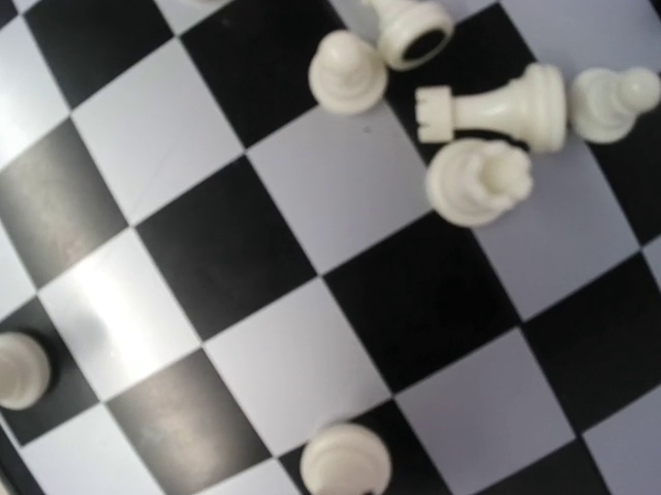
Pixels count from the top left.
The distance from the spot at [165, 47] to the toppled white rook at [496, 104] is 7.3 centimetres.
The estimated distance from the spot at [416, 336] to the spot at [35, 439] is 10.2 centimetres.
The depth of the toppled white rook at [496, 104] is 9.7 centimetres.
Looking through the camera, the spot at [35, 439] is about 12.4 centimetres away.
